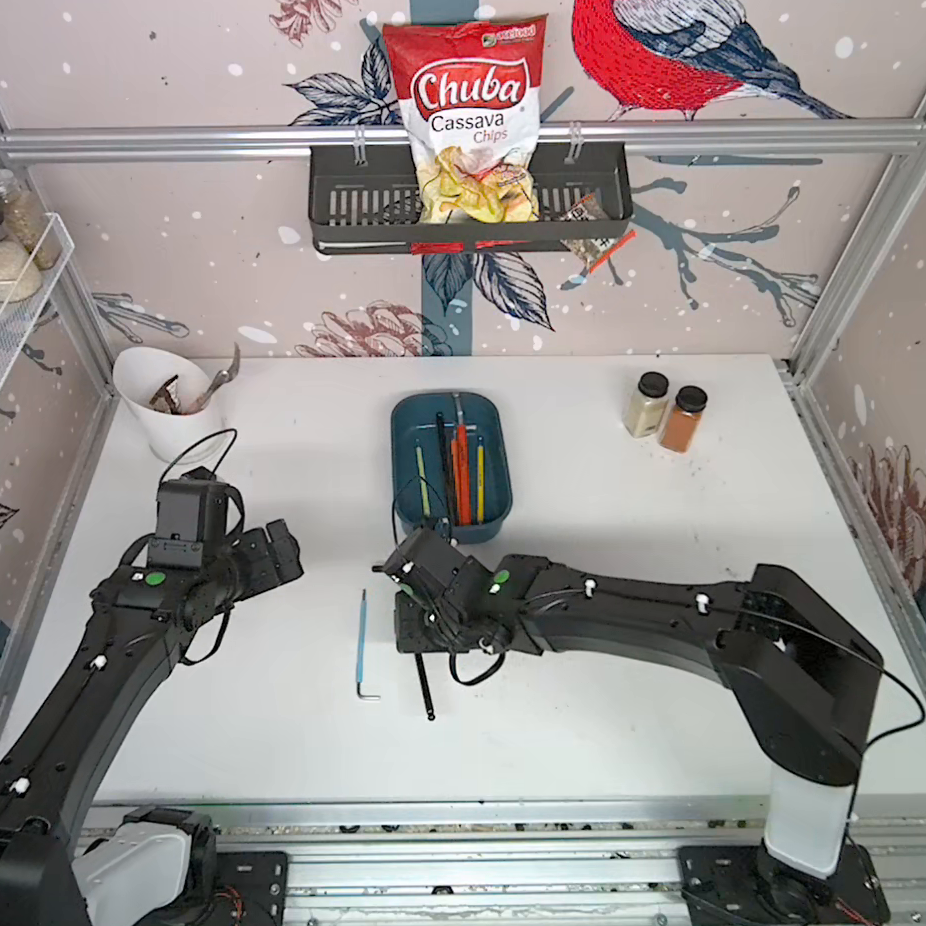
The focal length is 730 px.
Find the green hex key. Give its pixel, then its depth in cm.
(423, 471), 109.2 cm
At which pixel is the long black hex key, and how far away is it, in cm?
(439, 415), 113.3 cm
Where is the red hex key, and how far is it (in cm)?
(463, 438), 110.7 cm
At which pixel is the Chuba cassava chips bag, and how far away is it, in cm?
(470, 104), 82.3 cm
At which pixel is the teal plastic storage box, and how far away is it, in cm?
(418, 463), 110.0 cm
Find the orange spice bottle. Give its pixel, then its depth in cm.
(680, 433), 110.0 cm
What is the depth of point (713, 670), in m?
0.499
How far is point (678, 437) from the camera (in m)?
1.106
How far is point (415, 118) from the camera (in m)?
0.851
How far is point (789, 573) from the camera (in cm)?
51.2
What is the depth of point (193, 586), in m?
0.604
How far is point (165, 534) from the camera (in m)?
0.647
